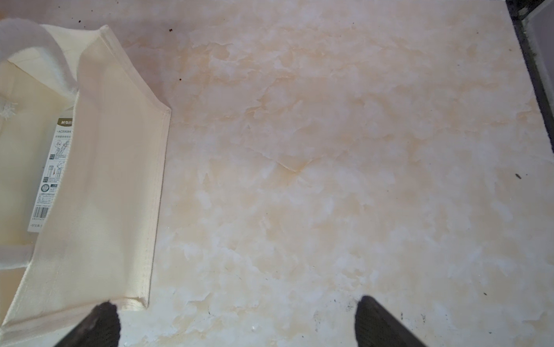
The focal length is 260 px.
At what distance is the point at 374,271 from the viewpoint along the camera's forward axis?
0.33m

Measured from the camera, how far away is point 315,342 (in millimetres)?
296

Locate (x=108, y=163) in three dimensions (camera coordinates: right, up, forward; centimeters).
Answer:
(-15.7, 0.8, 22.4)

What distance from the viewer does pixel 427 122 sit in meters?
0.39

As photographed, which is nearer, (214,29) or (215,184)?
(215,184)

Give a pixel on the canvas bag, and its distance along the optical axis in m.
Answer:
(114, 183), 0.235 m

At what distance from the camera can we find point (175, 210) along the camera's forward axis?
0.32 meters

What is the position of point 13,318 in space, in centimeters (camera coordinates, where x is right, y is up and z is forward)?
(-16.3, -8.4, 14.2)

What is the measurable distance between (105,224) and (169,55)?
10.40 inches

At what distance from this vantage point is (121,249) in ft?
0.83

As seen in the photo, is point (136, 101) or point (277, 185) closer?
point (136, 101)

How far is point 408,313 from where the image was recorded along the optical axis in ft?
1.04

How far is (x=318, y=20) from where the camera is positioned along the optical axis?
16.58 inches

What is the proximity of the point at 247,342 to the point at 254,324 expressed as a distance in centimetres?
1.9

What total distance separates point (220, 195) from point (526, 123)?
41.6cm

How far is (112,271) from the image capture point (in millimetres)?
239

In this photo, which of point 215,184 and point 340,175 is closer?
point 215,184

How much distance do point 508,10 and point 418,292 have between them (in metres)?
0.44
